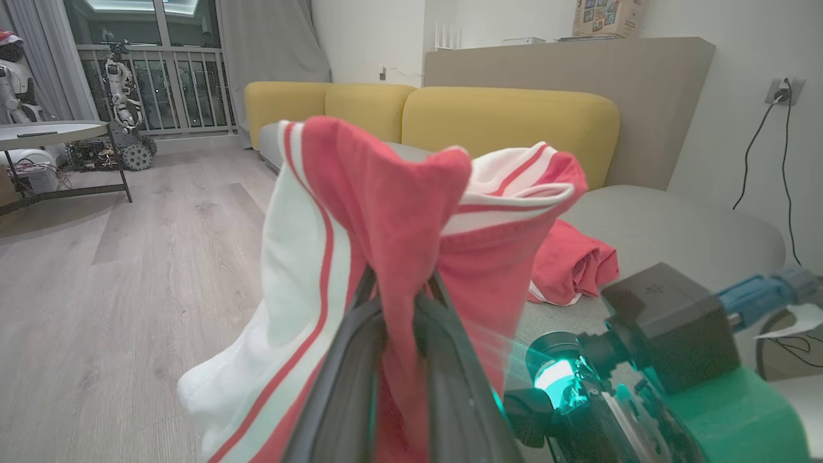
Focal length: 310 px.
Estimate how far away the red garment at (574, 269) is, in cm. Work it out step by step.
Physical size: about 12.1 cm
Opposite edges: (556, 304), (592, 237)
Size in pixels = sqrt((592 - 556)^2 + (304 - 237)^2) = 76 px
Distance = focal length * physical size / size in pixels = 310 * 12.1 / 76 = 49.4 cm
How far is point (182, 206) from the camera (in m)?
1.781
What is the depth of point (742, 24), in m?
1.016
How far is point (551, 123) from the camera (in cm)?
121.0
